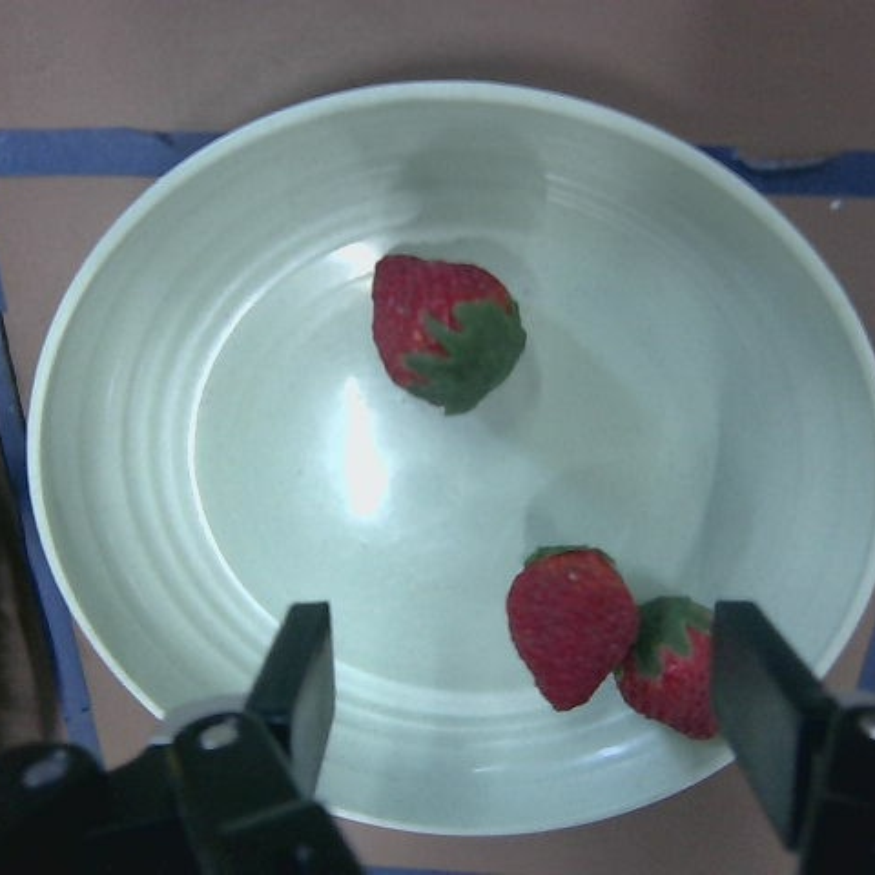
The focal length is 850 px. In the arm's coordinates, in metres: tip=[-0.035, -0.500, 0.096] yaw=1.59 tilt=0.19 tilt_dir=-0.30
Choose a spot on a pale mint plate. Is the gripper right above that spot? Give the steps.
Pale mint plate: at (234, 465)
Where the gripper would land: (526, 498)
Offset right in the image ≈ -0.074 m
Offset up in the image ≈ 0.009 m
Image right, in the arm's axes = (cos(yaw), sin(yaw)) = (cos(1.59), sin(1.59)) = (-0.019, 1.000)
Image up, in the arm's axes = (-sin(yaw), cos(yaw)) = (-1.000, -0.019)
Move = offset right · image right + offset up · image up = -0.074 · (-0.019, 1.000) + 0.009 · (-1.000, -0.019) = (-0.008, -0.074) m
Target = tip + move = (-0.035, -0.500) + (-0.008, -0.074) = (-0.043, -0.574) m
Length of the move = √((-0.008)² + (-0.074)²) = 0.074 m
Lined up (within 0.02 m)? 0.074 ≥ 0.02, so no
